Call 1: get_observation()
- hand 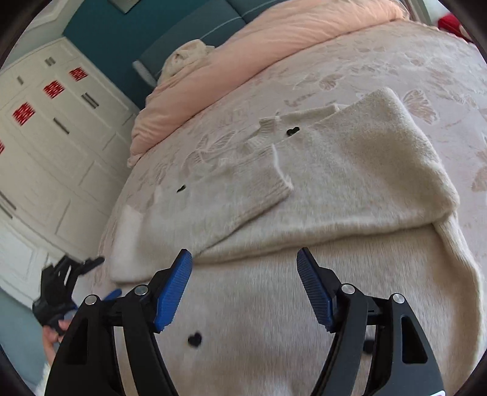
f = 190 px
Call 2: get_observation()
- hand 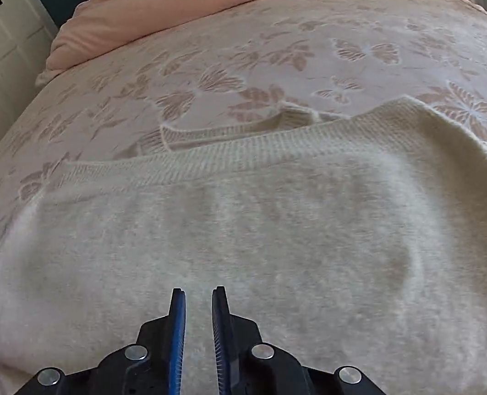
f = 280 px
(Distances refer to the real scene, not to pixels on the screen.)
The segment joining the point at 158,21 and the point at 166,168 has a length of 725 millimeters.
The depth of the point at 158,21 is 740 millimeters.
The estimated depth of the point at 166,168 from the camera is 273 millimeters.
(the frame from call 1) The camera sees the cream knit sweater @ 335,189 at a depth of 166 millimeters.
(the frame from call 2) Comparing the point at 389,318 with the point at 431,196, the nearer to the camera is the point at 389,318.
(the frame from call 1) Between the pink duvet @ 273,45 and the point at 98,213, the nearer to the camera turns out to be the pink duvet @ 273,45.
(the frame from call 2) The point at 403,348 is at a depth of 124 millimeters.
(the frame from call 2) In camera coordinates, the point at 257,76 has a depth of 386 millimeters.
